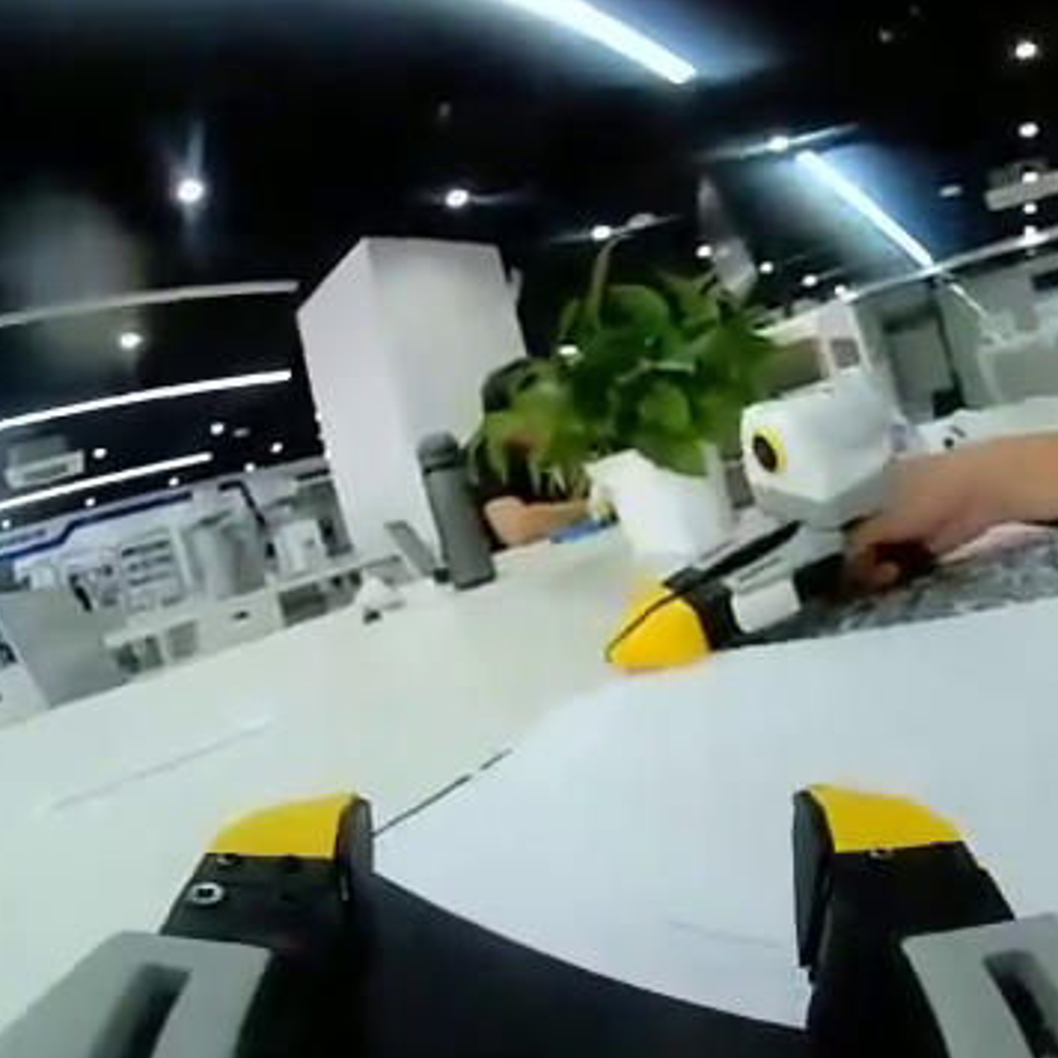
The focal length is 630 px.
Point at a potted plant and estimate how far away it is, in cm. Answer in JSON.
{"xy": [640, 399], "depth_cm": 66.9}
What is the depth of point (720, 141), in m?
3.767
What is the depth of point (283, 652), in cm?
76.3
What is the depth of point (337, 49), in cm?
222.5
